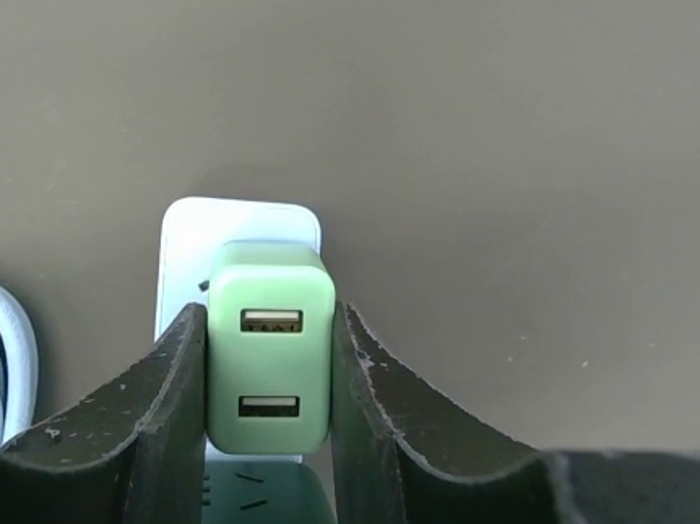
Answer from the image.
1. Estimate the camera's range to the green plug at pixel (x=270, y=364).
1: 4.3 inches 2: 2.4 inches
1
2. camera to pixel (x=382, y=318) distance pls
1: 8.4 inches 2: 4.3 inches 3: 2.2 inches
1
3. In terms of depth, which comes first from the camera: the light blue power strip at pixel (x=195, y=231) or pixel (x=488, y=153)?
1: the light blue power strip at pixel (x=195, y=231) 2: pixel (x=488, y=153)
1
4. Looking at this photo, what's the depth of pixel (x=601, y=278)?
1: 9.0 inches 2: 19.2 inches
1
5. Find the distance between pixel (x=424, y=438) and the camera.
1: 6.4 inches 2: 3.1 inches
2
6. Which sits further from the lens, pixel (x=301, y=451) or pixel (x=387, y=289)?
1: pixel (x=387, y=289) 2: pixel (x=301, y=451)
1
7. what's the real distance the green plug at pixel (x=270, y=364) to the light blue power strip at pixel (x=195, y=231)
1: 3.3 inches 2: 6.0 inches
1
